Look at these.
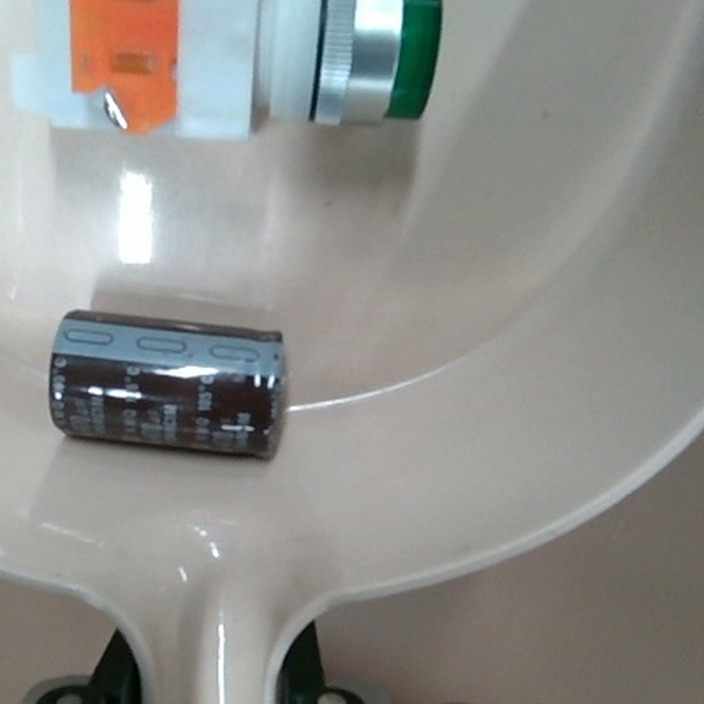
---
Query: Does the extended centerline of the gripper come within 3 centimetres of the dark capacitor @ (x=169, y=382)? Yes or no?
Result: No
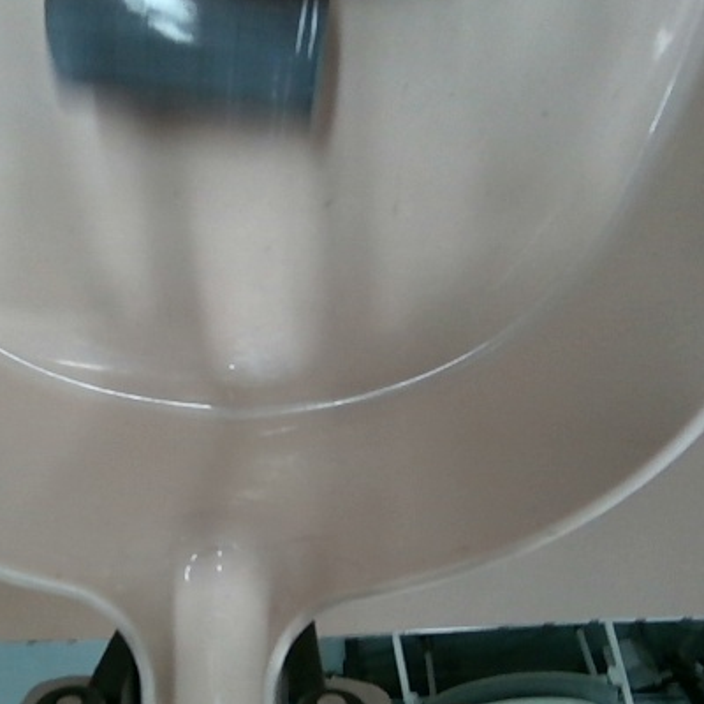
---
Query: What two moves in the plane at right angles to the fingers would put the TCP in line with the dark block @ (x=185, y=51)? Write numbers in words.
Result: One centimetre left, fifteen centimetres up
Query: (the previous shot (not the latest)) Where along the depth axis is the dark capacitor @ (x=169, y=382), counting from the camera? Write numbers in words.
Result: Sixteen centimetres
